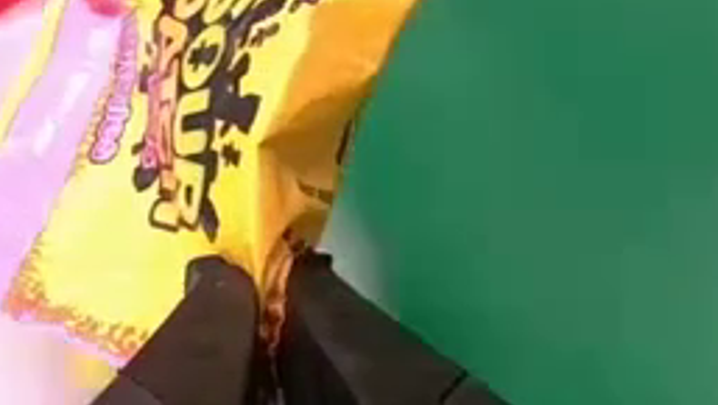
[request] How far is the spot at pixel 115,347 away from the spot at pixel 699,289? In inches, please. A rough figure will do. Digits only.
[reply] 8
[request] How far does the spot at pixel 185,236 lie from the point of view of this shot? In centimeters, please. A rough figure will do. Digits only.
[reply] 11
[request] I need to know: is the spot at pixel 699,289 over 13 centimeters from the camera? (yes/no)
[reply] yes
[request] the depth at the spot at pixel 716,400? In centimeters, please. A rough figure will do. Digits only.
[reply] 27
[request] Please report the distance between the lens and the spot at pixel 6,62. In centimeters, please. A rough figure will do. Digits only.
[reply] 27
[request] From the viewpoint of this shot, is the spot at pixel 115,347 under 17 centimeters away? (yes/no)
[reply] yes
